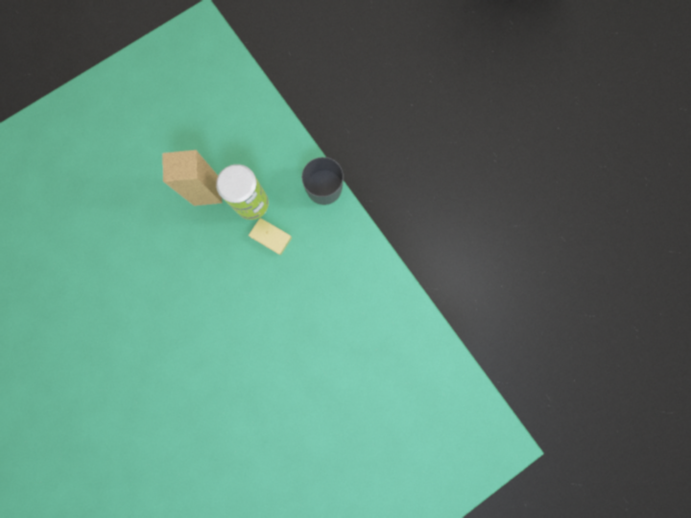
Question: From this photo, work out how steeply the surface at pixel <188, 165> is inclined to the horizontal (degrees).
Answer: 0°

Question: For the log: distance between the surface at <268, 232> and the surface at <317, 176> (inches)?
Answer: 5.7 in

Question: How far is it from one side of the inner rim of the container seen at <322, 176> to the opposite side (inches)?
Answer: 2.9 in

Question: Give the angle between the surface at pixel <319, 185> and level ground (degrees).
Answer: 0°

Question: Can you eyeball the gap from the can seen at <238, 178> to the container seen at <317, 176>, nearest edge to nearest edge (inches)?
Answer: 2.9 in

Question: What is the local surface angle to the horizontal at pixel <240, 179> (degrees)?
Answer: 0°

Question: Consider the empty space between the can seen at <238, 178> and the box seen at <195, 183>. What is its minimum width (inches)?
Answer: 1.0 in

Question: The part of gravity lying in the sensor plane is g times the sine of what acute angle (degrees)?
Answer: 9°

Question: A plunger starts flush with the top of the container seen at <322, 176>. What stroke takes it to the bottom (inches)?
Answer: 2.2 in

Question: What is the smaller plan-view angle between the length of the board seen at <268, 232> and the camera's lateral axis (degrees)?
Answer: 31°

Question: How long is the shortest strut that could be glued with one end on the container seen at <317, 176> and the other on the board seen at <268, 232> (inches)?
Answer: 3.2 in

